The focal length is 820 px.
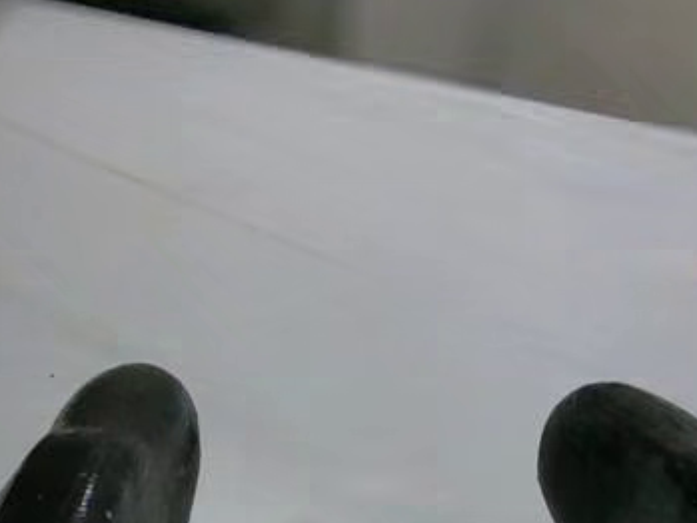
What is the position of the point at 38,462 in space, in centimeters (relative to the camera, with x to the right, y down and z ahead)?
(-2.8, 1.8, 7.1)

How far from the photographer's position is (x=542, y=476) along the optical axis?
0.343ft

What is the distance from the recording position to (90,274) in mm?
303

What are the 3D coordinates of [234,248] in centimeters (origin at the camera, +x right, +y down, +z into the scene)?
(-4.9, -0.5, 35.4)

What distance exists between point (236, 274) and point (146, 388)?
0.783ft

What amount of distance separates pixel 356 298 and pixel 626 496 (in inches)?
10.04

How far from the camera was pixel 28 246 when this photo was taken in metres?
0.313

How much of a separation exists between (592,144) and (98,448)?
768 mm

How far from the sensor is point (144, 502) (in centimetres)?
7.4

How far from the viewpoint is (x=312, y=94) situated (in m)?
0.697

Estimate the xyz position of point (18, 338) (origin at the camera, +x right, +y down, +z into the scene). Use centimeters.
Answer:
(-10.4, 2.4, 25.4)

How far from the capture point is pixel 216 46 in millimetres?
761

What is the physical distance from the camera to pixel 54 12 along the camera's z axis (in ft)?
2.363

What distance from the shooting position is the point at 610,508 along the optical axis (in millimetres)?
87

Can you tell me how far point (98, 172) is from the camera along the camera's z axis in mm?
401
